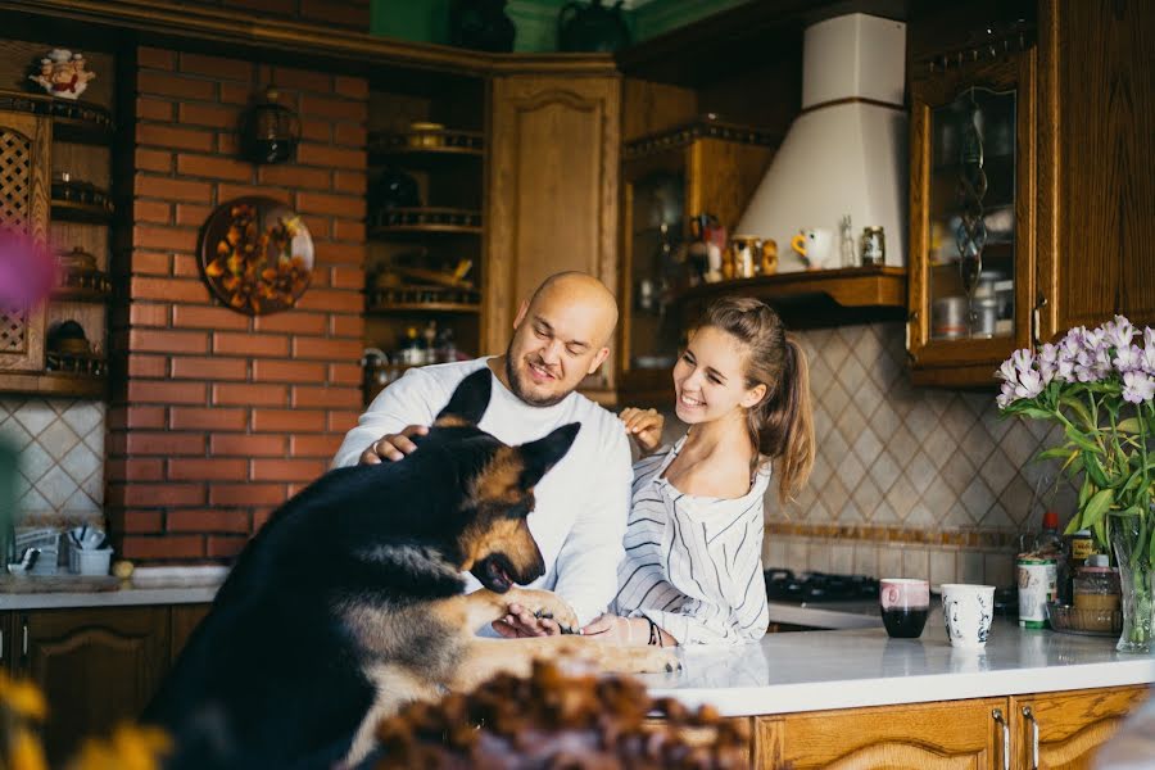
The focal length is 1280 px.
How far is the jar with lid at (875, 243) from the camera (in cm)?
346.1
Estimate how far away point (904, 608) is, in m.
2.590
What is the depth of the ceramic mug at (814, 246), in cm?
357.6
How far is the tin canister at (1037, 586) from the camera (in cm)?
292.8
